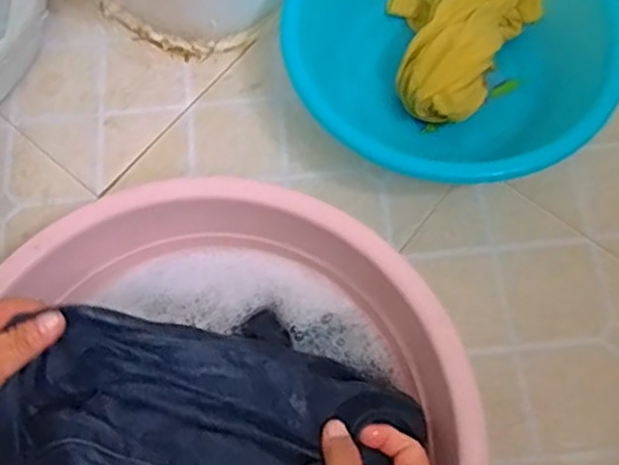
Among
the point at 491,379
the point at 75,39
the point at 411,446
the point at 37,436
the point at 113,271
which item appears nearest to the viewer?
the point at 37,436

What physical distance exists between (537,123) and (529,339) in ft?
0.77

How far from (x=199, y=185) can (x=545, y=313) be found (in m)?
0.38

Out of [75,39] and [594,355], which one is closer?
[594,355]

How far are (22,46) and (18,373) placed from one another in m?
0.52

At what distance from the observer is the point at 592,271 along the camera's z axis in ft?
2.36

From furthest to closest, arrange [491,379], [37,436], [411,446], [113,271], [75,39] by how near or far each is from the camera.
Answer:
[75,39]
[491,379]
[113,271]
[411,446]
[37,436]

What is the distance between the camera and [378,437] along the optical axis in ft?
1.54

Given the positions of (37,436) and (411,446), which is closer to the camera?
(37,436)

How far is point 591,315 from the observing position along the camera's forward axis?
0.70 m

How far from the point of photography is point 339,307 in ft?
2.00

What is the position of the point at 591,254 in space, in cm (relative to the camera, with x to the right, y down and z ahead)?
(29.9, 2.3, 72.8)

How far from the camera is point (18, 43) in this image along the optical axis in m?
0.78

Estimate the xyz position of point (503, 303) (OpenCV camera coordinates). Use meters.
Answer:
(0.200, 0.073, 0.707)

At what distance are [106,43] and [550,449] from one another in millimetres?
682

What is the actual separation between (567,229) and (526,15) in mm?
261

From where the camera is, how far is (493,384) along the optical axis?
2.232 feet

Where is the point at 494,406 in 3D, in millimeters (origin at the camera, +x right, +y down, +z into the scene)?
(181, 170, 676)

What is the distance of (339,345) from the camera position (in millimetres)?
601

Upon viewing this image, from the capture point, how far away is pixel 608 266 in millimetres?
725

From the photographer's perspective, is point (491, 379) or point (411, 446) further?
point (491, 379)

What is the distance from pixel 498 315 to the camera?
2.303 feet

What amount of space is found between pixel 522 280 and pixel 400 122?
22.5 cm
